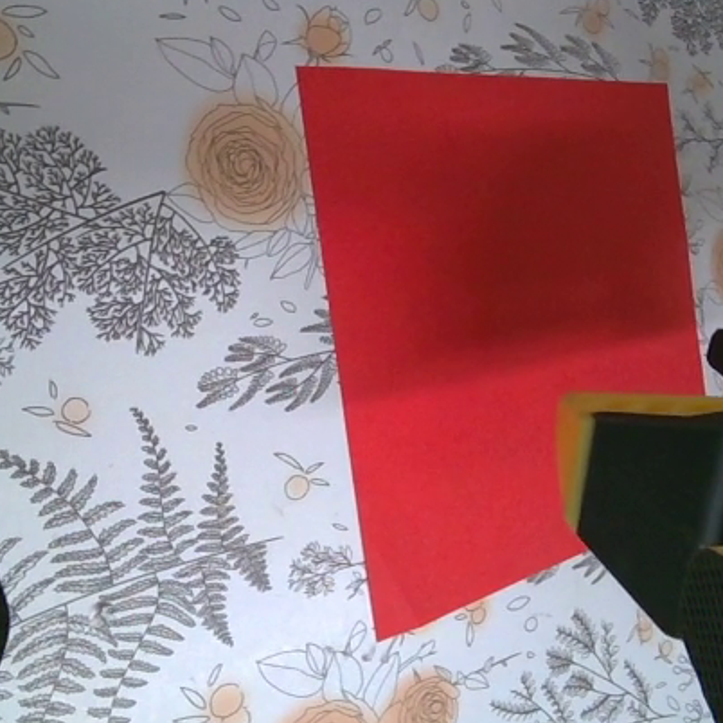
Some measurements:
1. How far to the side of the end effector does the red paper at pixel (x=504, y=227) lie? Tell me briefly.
6.6 centimetres to the right, roughly.
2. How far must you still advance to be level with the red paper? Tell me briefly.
Still 19.4 centimetres.
